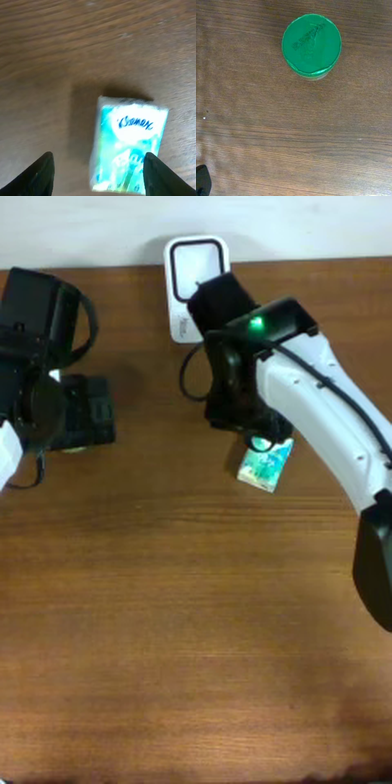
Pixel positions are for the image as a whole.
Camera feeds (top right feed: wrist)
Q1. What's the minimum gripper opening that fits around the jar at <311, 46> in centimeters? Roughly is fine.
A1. I'd say 7 cm.

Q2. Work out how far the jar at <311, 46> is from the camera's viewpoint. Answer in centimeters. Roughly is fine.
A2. Around 21 cm.

